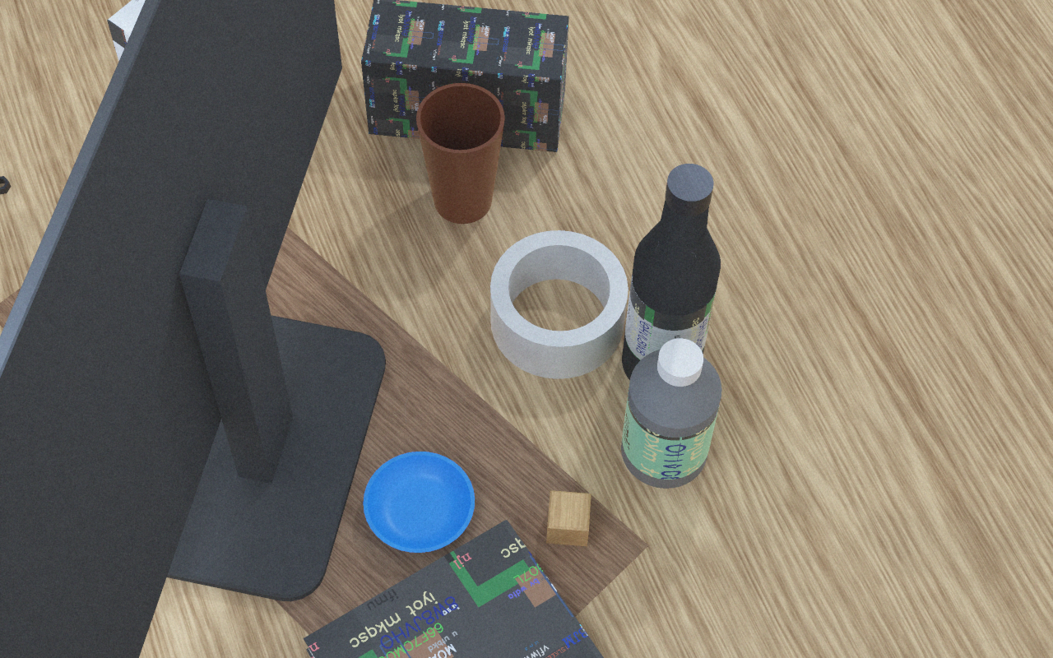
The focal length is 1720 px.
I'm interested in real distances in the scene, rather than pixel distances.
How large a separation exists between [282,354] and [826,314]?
418mm

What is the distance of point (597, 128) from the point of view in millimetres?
1422

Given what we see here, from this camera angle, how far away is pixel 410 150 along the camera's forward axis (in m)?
1.407

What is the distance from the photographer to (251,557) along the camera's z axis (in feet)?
3.968

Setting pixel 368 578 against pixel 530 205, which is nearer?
pixel 368 578

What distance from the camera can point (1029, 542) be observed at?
123.6cm

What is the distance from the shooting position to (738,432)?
1278 mm

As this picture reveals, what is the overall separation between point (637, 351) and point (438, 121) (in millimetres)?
242

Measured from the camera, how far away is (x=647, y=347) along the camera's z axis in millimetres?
1241

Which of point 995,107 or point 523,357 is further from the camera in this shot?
point 995,107

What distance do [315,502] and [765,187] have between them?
449 mm

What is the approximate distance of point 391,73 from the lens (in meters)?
1.344

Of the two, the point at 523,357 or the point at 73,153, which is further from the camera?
the point at 73,153

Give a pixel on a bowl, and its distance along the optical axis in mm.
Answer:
(419, 502), 1240 mm

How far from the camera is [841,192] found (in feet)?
4.567

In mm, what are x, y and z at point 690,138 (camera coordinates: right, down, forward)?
(135, -157, 1418)

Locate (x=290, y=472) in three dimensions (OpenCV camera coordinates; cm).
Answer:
(-17.0, 10.4, 124.4)

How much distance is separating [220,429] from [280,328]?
9.4cm
